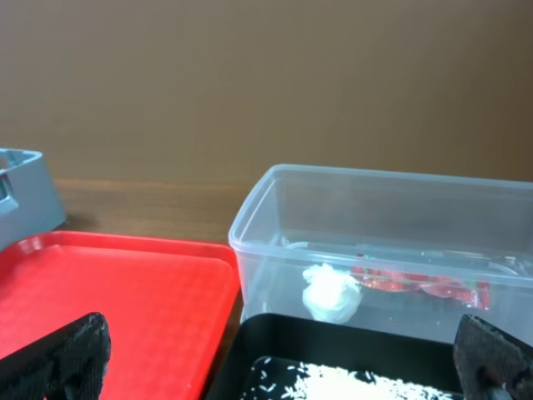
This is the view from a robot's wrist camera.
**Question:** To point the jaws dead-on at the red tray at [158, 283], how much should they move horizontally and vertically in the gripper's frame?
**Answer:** left 13.7 centimeters and down 17.6 centimeters

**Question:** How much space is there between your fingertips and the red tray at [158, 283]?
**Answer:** approx 33.2 centimeters

